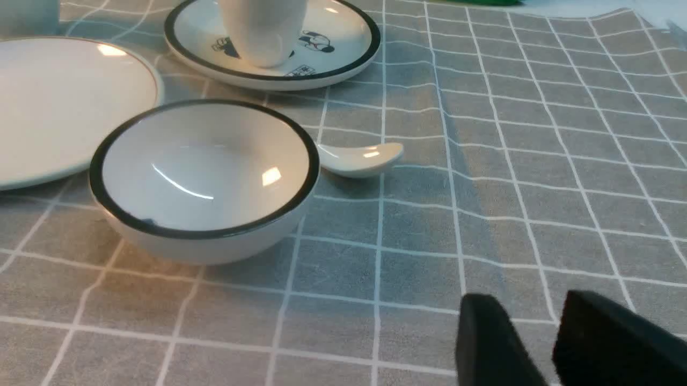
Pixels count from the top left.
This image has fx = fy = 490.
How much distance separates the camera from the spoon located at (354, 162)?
319 mm
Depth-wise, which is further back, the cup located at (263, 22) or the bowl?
the cup
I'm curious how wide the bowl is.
108 mm
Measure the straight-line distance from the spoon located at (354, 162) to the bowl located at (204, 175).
95 mm
